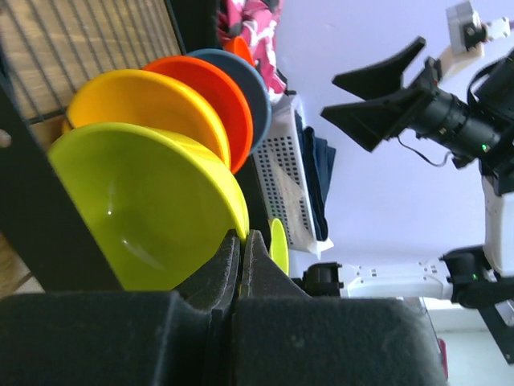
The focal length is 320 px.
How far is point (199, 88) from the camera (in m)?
0.250
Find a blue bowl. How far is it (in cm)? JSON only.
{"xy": [236, 67], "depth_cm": 30.3}
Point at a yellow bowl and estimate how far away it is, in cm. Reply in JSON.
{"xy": [136, 96], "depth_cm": 19.3}
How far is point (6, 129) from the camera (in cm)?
12.3
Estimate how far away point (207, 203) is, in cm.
16.6
